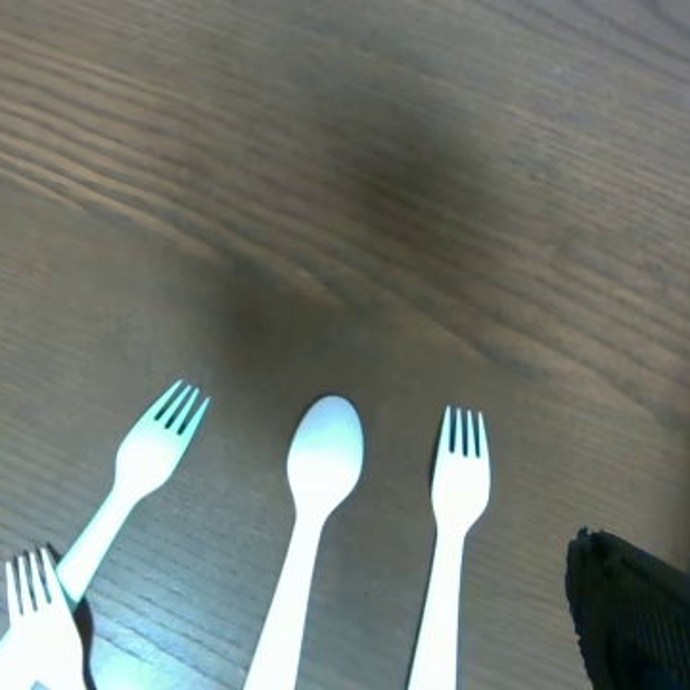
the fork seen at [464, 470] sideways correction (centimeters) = right 9
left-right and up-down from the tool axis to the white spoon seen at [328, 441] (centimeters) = right 3 / down 9
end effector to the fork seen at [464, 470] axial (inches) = 6
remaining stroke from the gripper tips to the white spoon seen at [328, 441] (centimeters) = 16
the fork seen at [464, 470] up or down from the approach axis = down
